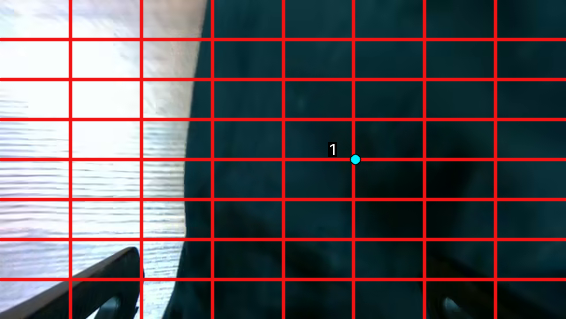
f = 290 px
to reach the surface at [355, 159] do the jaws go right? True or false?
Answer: true
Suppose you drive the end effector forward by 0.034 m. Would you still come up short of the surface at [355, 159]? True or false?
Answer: true
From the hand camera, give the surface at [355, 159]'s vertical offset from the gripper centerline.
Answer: Offset is 0.006 m up.
